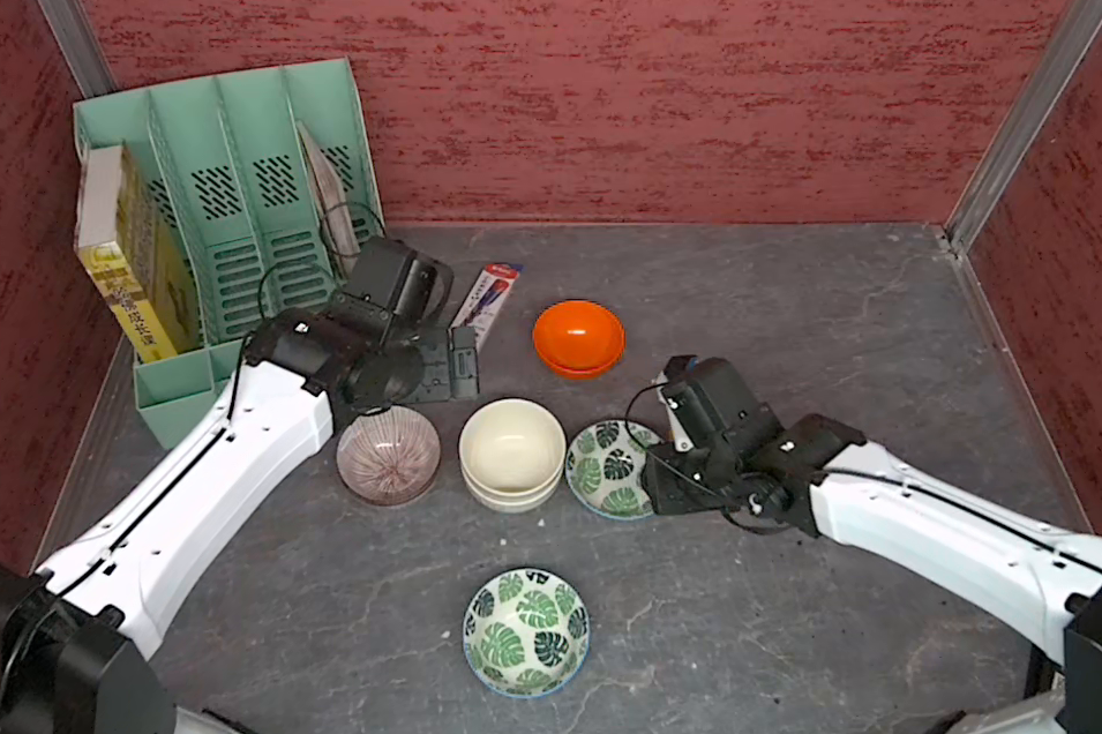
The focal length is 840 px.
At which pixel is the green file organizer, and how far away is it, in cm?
(256, 174), 113.9 cm
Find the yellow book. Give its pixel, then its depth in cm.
(136, 251), 89.7 cm
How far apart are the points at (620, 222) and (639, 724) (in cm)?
70.1
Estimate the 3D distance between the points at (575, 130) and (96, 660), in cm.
88.8
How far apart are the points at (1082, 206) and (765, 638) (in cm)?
65.0
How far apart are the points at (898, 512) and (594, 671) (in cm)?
41.4
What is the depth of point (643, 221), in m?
1.261
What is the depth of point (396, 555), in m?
0.917
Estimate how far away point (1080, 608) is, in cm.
45.0
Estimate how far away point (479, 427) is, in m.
0.926
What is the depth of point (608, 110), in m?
1.115
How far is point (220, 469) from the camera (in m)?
0.490
